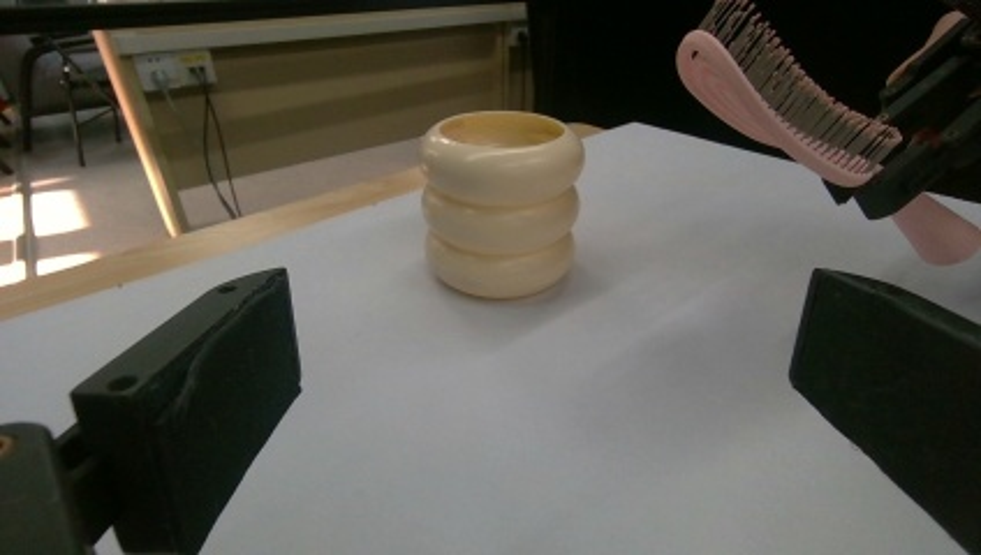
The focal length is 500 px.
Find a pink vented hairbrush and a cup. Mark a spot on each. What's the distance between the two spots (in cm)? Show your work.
Pink vented hairbrush: at (741, 72), depth ~ 21.7 cm
Cup: at (503, 156), depth ~ 27.9 cm
Offset across the image ~ 10.4 cm
Depth offset = 27.9 - 21.7 = 6.2 cm
Total distance = sqrt(offset across the image**2 + depth offset**2) = sqrt(10.4**2 + 6.2**2) = 12.1 cm
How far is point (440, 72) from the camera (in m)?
1.749
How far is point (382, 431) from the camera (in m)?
0.243
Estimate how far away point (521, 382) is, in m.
0.270
